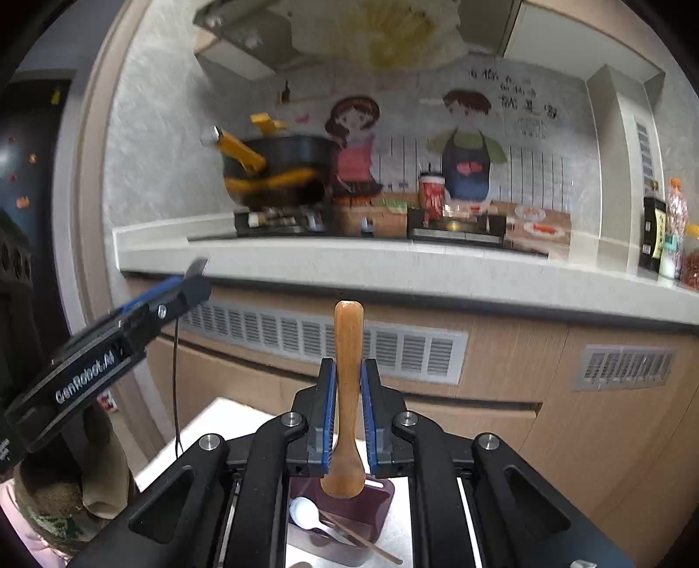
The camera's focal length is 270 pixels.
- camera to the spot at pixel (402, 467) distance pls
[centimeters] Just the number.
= 6.3
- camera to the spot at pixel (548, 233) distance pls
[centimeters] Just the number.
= 68.2
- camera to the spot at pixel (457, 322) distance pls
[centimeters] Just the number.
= 32.5
